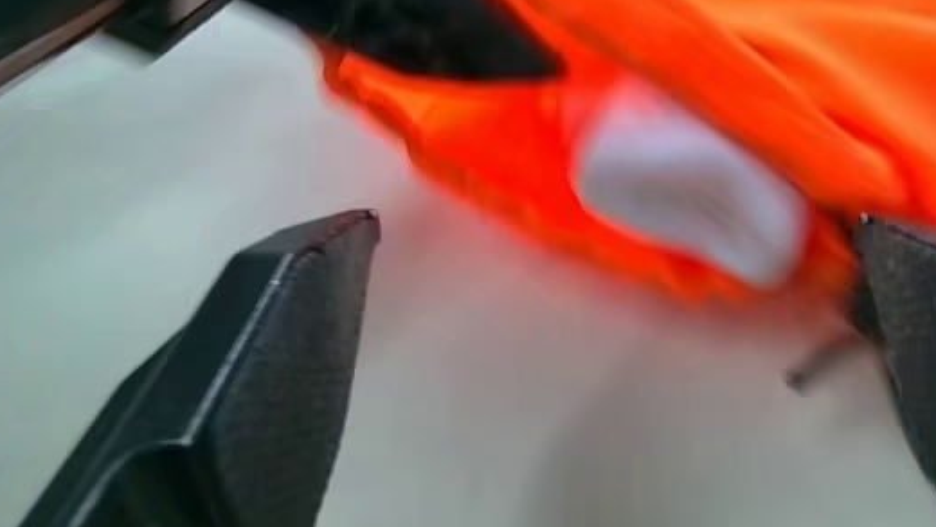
The object referred to as the small white plastic tube seen at (684, 191) is roughly 1.7 inches long.
The camera sees the small white plastic tube seen at (684, 191) at a depth of 4.7 inches.
